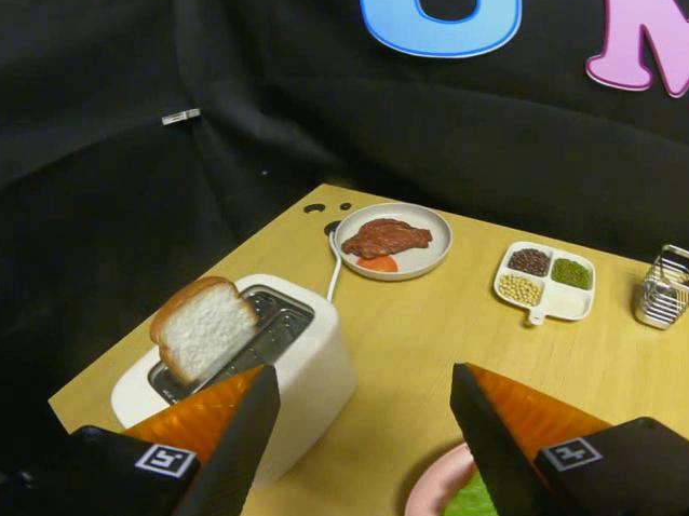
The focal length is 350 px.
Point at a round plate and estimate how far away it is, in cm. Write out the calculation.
Position in the image: (418, 258)
Edges: (329, 241), (453, 241)
Span in pixels = 453 - 329 = 124 px
True span ≈ 21.6 cm
Distance from the camera = focal length * true span / span in pixels = 350 * 21.6 / 124 = 61.0 cm
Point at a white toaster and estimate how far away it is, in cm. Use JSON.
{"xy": [316, 367], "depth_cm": 27.0}
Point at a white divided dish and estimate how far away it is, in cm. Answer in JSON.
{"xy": [543, 279], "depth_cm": 49.8}
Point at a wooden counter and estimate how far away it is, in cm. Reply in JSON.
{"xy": [423, 340], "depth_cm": 45.3}
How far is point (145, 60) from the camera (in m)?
0.598
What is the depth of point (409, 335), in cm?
46.4
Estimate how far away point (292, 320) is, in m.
0.288
